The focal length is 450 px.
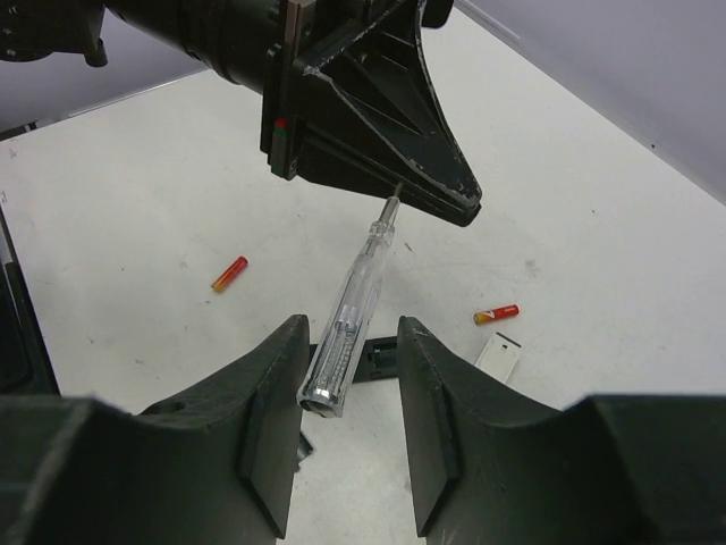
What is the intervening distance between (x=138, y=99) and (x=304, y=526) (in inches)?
21.76

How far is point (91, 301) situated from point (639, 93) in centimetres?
70.1

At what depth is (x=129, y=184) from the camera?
0.51m

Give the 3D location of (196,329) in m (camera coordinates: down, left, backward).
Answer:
(0.055, 0.152, -0.414)

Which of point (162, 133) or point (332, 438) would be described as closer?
point (332, 438)

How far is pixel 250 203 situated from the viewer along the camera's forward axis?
496 millimetres

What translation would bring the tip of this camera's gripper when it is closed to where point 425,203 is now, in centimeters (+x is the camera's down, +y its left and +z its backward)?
(-4.6, -2.9, -2.9)

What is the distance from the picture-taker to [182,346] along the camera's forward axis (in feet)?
1.33

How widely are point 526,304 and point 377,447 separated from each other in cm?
20.1

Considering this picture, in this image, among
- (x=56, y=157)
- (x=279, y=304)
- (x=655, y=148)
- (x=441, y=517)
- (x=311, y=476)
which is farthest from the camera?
(x=655, y=148)

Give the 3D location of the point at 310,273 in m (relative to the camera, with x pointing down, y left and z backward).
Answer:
(0.002, 0.051, -0.451)

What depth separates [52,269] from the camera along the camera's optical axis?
0.44 metres

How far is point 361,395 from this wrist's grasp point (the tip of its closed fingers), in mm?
253

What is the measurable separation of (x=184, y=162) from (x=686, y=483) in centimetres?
56.7

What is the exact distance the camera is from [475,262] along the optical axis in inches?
18.26

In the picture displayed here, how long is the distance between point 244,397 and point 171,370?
0.35 metres

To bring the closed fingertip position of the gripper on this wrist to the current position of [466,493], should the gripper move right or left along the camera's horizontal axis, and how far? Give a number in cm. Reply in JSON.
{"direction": "right", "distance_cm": 1.8}

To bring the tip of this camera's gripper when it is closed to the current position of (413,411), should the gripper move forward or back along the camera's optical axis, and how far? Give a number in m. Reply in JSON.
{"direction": "back", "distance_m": 0.042}

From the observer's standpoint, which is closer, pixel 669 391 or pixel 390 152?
pixel 390 152

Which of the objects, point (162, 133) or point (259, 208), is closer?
point (259, 208)

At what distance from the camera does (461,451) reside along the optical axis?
6.3 centimetres

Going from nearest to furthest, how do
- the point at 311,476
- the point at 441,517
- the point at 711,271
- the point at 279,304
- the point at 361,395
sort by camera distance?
the point at 441,517, the point at 311,476, the point at 361,395, the point at 279,304, the point at 711,271

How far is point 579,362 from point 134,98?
2.034ft

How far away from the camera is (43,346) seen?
0.40 metres

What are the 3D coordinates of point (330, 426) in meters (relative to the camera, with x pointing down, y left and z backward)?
(0.129, 0.025, -0.371)

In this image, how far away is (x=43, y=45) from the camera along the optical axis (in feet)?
0.66

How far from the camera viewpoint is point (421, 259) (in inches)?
18.24
